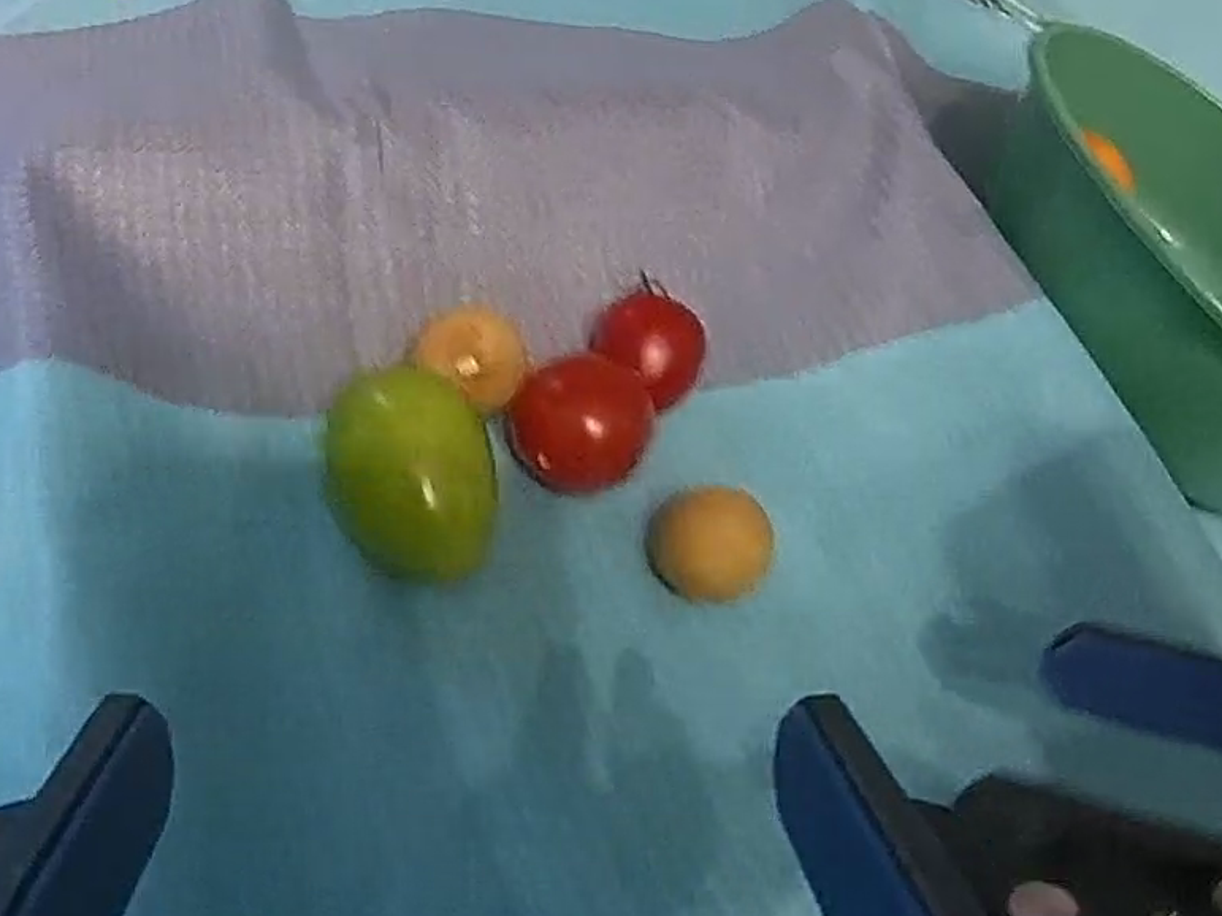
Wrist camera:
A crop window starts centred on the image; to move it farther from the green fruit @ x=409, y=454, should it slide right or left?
right
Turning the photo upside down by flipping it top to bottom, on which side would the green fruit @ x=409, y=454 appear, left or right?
left
